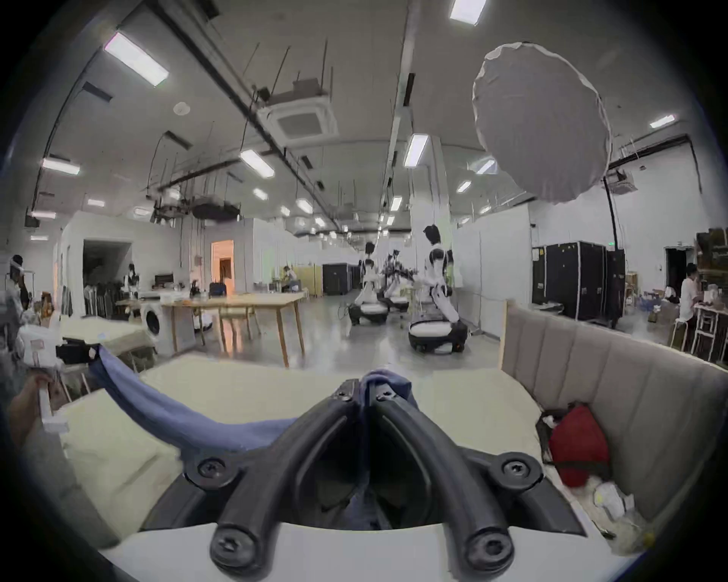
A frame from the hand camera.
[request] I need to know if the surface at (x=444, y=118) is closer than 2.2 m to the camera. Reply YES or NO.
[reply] NO
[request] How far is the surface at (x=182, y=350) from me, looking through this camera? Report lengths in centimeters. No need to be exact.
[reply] Roughly 213 cm.
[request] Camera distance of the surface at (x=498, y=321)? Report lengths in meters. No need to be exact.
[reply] Around 2.56 m.
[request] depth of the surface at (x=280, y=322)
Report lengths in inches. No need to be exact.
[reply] The surface at (x=280, y=322) sits about 75 in away.
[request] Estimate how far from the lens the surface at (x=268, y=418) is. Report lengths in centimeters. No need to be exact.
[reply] Roughly 65 cm from the viewpoint.
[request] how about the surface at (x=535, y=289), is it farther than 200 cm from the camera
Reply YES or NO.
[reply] YES
